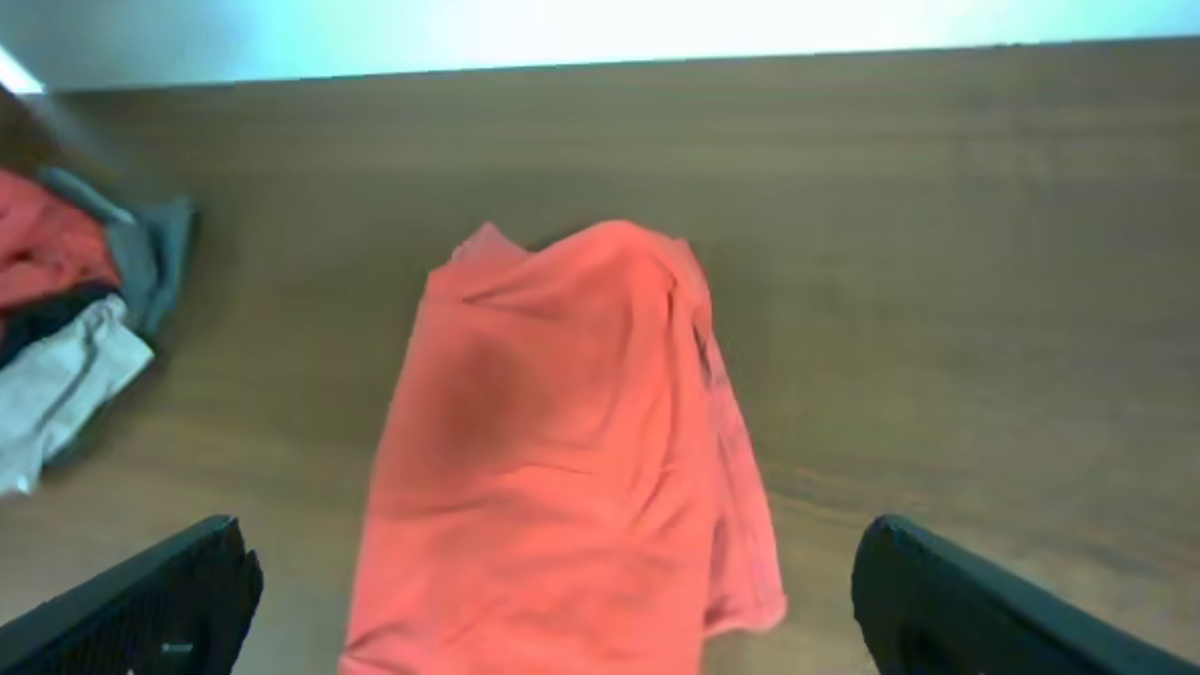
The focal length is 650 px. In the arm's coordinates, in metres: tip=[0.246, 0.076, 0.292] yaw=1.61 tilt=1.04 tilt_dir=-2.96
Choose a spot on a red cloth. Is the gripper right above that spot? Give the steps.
Red cloth: at (567, 547)
Going straight down, the gripper lands: below the image
Gap right in the image ≈ -0.056 m
Gap up in the image ≈ 0.073 m
Image right, in the arm's axes = (cos(yaw), sin(yaw)) = (cos(1.61), sin(1.61)) = (-0.039, 0.999)
Image up, in the arm's axes = (-sin(yaw), cos(yaw)) = (-0.999, -0.039)
Move = gap right × image right + gap up × image up = -0.056 × (-0.039, 0.999) + 0.073 × (-0.999, -0.039) = (-0.071, -0.059) m
Goal = tip + move = (0.246, 0.076) + (-0.071, -0.059) = (0.175, 0.017) m
Distance to move = √((-0.071)² + (-0.059)²) = 0.092 m
Lined up (within 0.02 m)? 0.092 ≥ 0.02, so no
